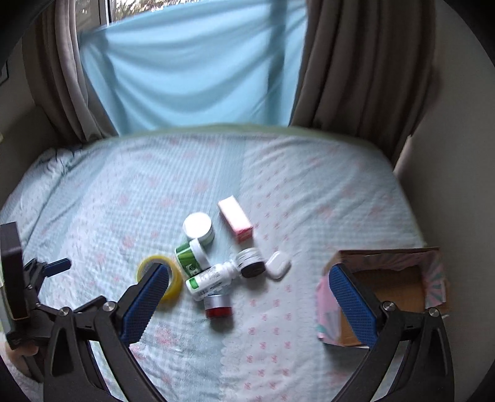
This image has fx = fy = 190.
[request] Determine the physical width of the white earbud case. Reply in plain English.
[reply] Somewhere near 6.2 cm.
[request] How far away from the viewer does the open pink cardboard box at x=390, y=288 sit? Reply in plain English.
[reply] 32.5 cm from the camera.
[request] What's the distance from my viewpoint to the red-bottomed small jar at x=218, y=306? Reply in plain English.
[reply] Close to 30.9 cm.
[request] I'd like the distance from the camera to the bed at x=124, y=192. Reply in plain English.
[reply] I'd say 52.7 cm.
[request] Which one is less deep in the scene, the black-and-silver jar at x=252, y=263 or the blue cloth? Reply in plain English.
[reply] The black-and-silver jar, I think.
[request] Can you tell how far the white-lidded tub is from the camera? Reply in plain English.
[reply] Roughly 41.2 cm from the viewpoint.
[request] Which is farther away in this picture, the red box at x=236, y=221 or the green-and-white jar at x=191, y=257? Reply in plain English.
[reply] Looks like the red box.
